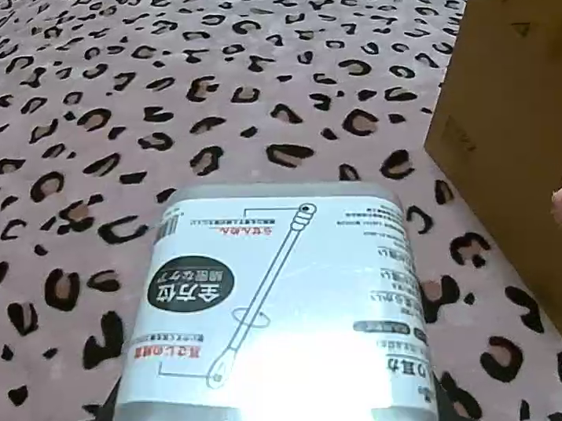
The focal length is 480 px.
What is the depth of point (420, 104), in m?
0.459
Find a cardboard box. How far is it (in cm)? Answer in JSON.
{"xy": [550, 84], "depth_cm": 25.6}
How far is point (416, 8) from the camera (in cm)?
64.9
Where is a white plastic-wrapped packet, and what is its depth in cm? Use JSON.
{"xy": [275, 403], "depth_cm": 7.8}
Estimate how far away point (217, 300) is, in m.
0.091
